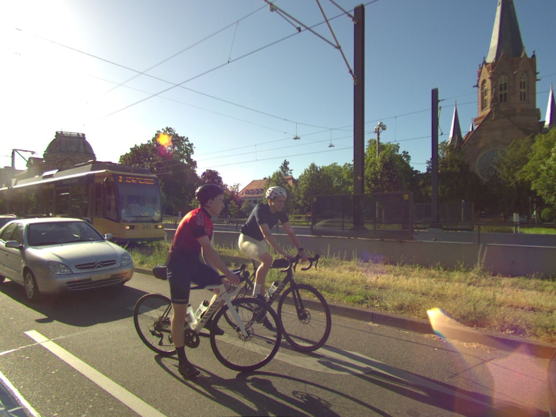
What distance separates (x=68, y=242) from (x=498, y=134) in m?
90.2

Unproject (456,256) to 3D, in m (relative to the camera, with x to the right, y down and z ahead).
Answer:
(4.20, 1.10, 8.39)

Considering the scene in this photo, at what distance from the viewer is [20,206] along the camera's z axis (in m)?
18.2

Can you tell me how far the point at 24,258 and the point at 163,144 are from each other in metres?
69.9

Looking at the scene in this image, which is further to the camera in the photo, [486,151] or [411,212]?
[486,151]

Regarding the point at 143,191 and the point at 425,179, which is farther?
the point at 425,179

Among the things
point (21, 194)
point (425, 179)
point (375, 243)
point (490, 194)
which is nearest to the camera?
point (375, 243)

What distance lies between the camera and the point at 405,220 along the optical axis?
9228 millimetres

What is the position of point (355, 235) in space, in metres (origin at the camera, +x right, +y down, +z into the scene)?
(4.08, 1.38, 18.57)

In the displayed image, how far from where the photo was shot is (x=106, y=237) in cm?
745

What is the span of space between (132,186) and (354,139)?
9.05 m

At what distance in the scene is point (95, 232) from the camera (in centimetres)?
727

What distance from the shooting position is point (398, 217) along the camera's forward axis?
9.33 metres

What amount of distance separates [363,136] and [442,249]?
3.70 m

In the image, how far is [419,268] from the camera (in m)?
8.92

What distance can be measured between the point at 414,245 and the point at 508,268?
6.55ft

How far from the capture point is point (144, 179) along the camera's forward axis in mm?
14502

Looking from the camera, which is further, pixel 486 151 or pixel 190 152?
pixel 486 151

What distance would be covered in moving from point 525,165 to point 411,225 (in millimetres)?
61929

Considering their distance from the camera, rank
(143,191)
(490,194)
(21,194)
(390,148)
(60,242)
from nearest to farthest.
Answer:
(60,242) < (143,191) < (21,194) < (490,194) < (390,148)

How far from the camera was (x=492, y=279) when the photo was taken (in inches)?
283

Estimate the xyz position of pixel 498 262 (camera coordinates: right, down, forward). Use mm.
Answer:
(4845, 1156, 7895)

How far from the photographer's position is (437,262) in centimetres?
867
